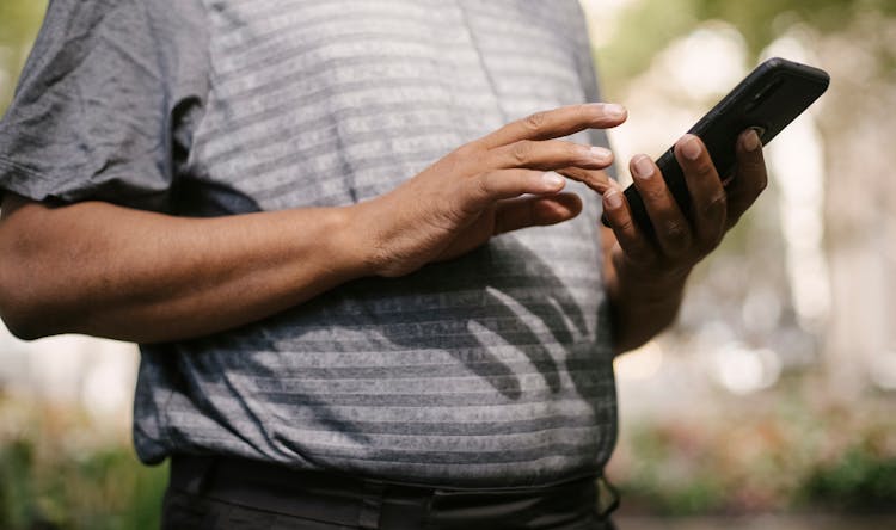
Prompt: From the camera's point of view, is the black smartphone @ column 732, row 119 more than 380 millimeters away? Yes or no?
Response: yes

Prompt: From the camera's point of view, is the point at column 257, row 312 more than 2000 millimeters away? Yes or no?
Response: no

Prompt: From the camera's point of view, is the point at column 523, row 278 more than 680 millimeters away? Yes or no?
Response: yes

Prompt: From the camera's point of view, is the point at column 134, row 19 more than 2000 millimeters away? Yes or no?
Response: no

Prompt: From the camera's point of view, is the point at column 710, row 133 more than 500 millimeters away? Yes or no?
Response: yes

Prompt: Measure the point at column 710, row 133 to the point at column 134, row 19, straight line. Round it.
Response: 36 centimeters

